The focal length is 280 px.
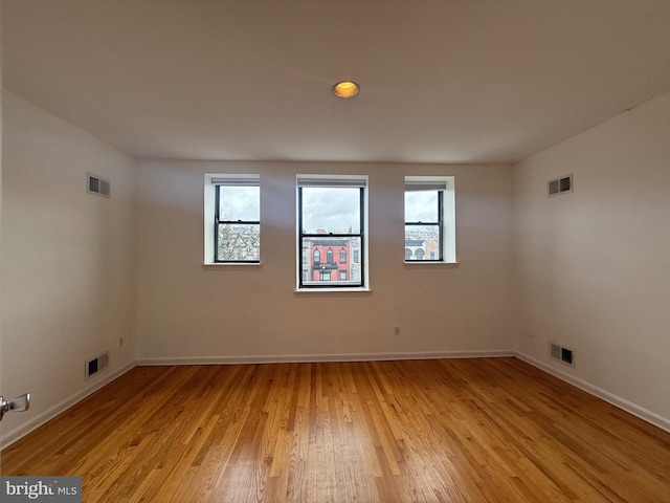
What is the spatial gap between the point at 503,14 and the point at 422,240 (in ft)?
8.36

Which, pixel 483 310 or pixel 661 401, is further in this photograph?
pixel 483 310

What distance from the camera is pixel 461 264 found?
350 cm

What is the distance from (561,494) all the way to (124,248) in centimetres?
404

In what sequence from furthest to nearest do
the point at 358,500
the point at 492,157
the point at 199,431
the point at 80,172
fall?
the point at 492,157, the point at 80,172, the point at 199,431, the point at 358,500

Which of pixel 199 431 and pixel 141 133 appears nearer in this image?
pixel 199 431

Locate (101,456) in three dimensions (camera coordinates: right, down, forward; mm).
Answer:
(-1489, 1302, 1812)

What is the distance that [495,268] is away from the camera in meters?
3.51

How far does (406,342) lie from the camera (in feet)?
11.2

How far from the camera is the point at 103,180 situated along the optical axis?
278 centimetres

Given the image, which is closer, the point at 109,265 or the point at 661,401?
the point at 661,401

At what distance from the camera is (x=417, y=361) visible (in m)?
3.37

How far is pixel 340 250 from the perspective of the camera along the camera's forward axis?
3691 millimetres

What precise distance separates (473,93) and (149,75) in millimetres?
2148

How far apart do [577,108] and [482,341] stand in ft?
8.34

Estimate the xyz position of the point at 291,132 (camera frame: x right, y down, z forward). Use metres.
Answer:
(-0.39, -1.08, 2.59)

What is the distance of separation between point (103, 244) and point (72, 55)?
175 centimetres

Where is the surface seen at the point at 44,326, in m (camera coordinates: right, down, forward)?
(-2.21, 0.57, 2.17)

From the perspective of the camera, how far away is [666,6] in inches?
52.7

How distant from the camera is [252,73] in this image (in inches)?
70.1

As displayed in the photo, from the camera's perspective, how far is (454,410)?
231 centimetres

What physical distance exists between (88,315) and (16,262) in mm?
802

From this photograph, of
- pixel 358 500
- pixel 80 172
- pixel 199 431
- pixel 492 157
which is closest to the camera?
pixel 358 500
